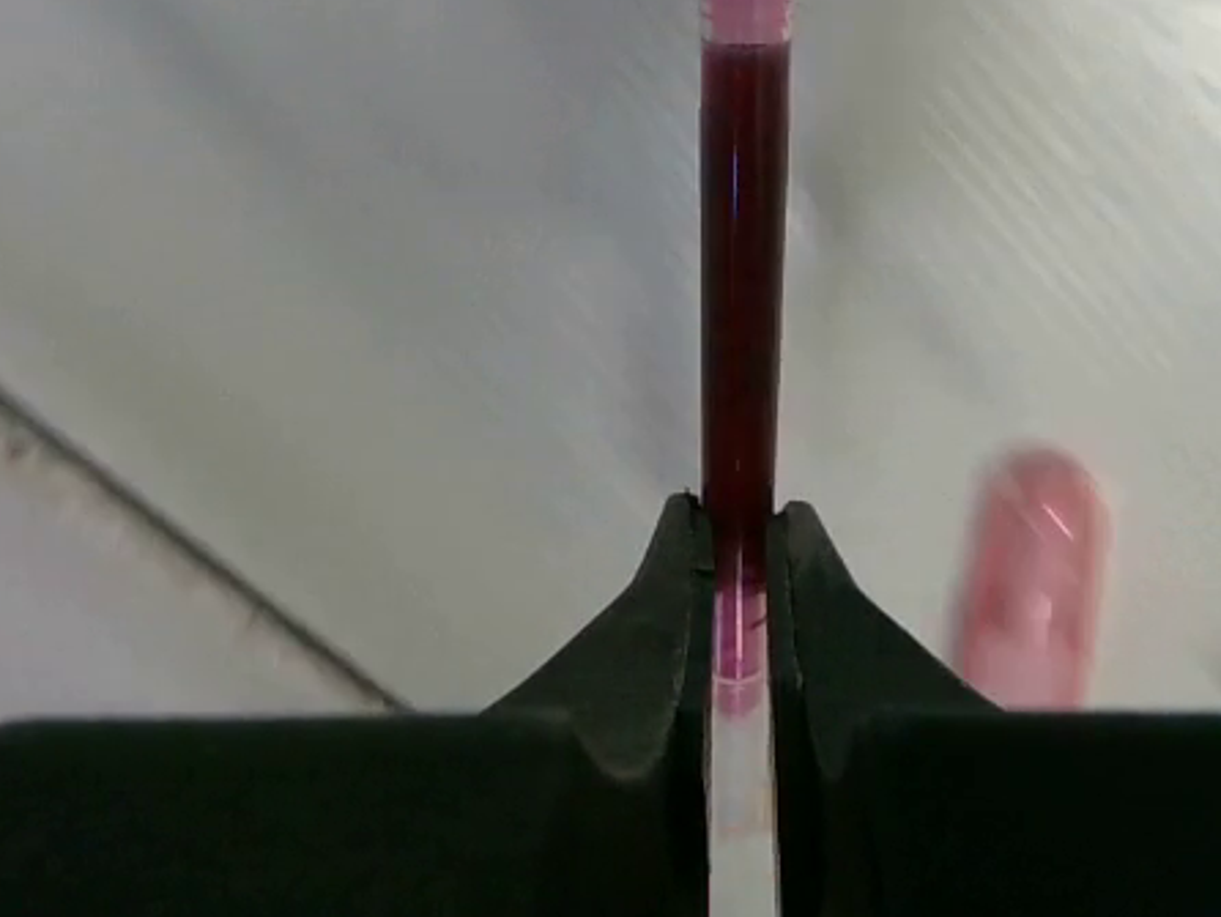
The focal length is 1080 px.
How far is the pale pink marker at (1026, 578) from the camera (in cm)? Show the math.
Real span ~ 2.8 cm
Edge pixels: (968, 570), (1098, 588)
Span in the image = sqrt((1098 - 968)**2 + (588 - 570)**2) = 131 px
Distance = focal length * real span / span in the image = 1080 * 2.8 / 131 = 23.1 cm
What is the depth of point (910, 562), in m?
0.227
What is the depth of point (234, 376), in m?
0.226
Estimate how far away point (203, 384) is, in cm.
22.9
